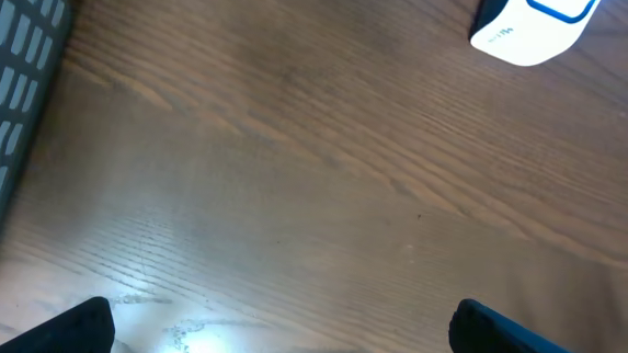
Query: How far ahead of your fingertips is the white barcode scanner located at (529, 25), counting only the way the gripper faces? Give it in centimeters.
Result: roughly 31.9 centimeters
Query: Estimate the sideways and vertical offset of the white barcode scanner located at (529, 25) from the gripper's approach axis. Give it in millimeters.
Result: right 250 millimeters, up 67 millimeters
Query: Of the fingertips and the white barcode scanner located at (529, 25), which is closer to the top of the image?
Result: the white barcode scanner located at (529, 25)
